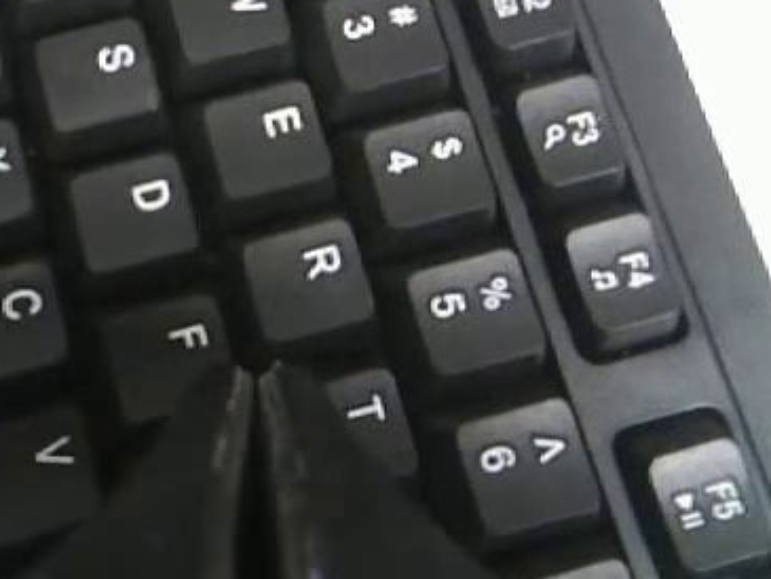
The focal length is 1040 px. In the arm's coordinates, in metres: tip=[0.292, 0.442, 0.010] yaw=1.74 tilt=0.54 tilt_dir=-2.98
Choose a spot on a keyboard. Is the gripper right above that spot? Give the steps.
Keyboard: pixel (119, 58)
Spot straight below the gripper: (254, 496)
Error right in the image ≈ -0.018 m
Error up in the image ≈ 0.054 m
Image right, in the arm's axes = (cos(yaw), sin(yaw)) = (cos(1.74), sin(1.74)) = (-0.168, 0.986)
Image up, in the arm's axes = (-sin(yaw), cos(yaw)) = (-0.986, -0.168)
Move = error right * image right + error up * image up = -0.018 * (-0.168, 0.986) + 0.054 * (-0.986, -0.168) = (-0.050, -0.027) m
Goal = tip + move = (0.292, 0.442) + (-0.050, -0.027) = (0.242, 0.415) m
Distance to move = sqrt((-0.050)^2 + (-0.027)^2) = 0.057 m
Lined up (within 0.02 m)? 0.057 >= 0.02, so no
